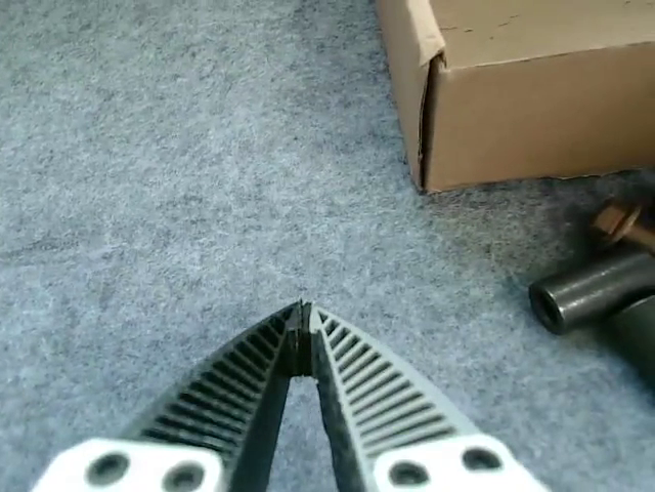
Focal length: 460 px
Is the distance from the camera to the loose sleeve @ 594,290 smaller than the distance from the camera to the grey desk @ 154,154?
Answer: yes
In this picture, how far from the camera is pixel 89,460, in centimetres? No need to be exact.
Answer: 7cm
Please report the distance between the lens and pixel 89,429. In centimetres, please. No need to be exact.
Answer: 16cm
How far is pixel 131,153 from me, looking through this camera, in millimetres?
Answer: 206mm
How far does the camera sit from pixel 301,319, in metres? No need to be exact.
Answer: 0.13m
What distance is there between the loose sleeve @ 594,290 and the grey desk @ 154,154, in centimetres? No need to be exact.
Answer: 18cm
